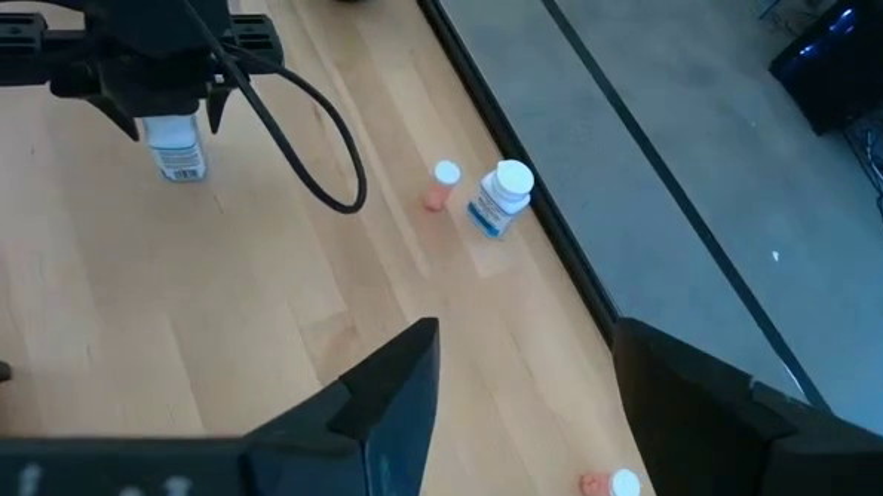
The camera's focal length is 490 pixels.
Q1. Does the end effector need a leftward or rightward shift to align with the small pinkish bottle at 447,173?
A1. left

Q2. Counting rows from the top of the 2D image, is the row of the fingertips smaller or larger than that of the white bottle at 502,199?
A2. Larger.

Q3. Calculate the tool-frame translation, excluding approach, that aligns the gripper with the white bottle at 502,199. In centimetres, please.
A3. right: 1.4; down: 5.2

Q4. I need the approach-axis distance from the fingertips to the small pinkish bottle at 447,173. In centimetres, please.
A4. 38.5

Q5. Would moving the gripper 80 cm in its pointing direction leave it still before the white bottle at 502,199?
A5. No.

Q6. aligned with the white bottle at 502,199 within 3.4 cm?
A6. No.

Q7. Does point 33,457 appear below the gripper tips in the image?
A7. Yes.

